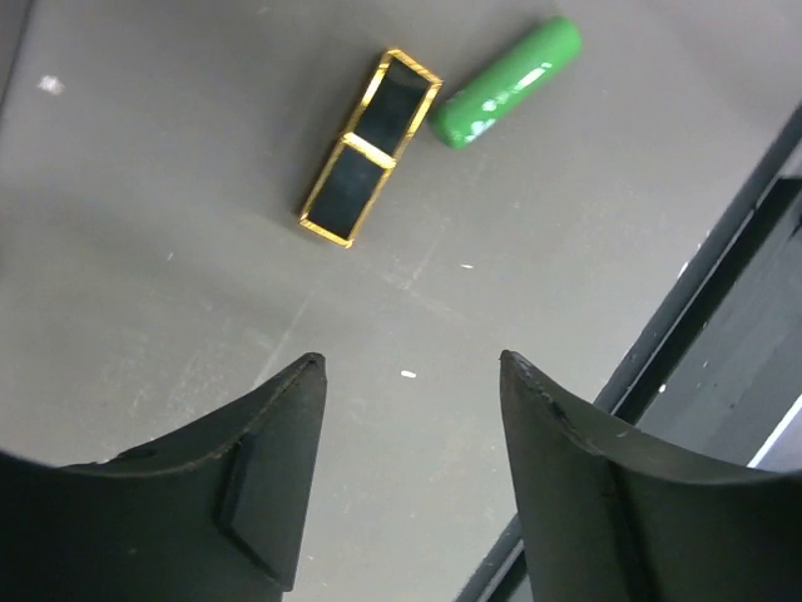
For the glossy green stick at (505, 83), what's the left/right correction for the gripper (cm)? right 3.8 centimetres
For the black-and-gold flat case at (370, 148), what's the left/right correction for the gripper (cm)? left 1.6 centimetres
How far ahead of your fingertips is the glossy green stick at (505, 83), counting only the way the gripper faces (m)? 0.116 metres
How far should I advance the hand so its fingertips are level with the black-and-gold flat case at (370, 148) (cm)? 8.6 centimetres
